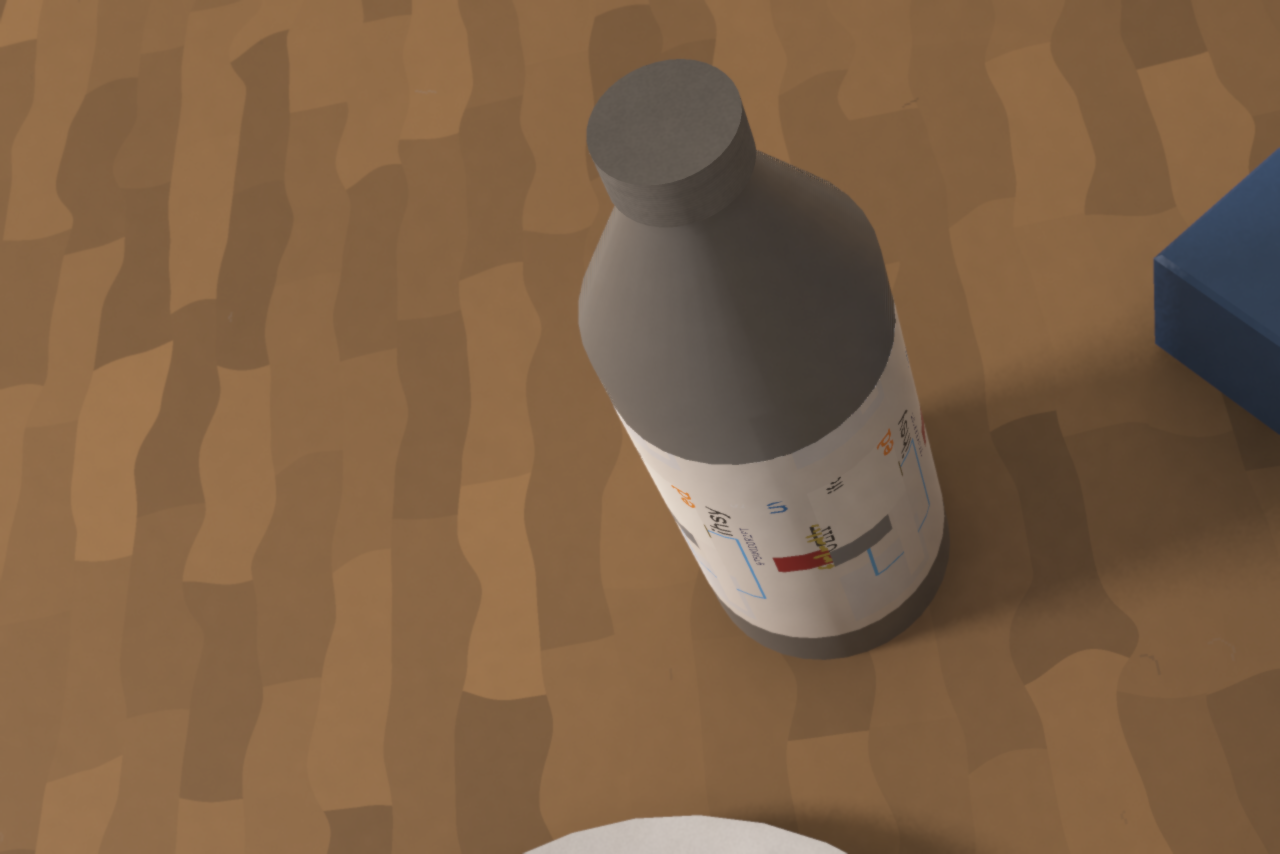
Looking through the camera, the bottle @ (760, 369) is about 34.3 cm away.
Looking through the camera, point (479, 141) is about 58.1 cm away.
Looking through the camera, point (774, 634) is about 44.7 cm away.
Looking through the camera, point (1028, 319) is about 49.0 cm away.
Looking through the camera, point (847, 544) is about 40.2 cm away.
Looking through the camera, point (733, 505) is about 38.2 cm away.
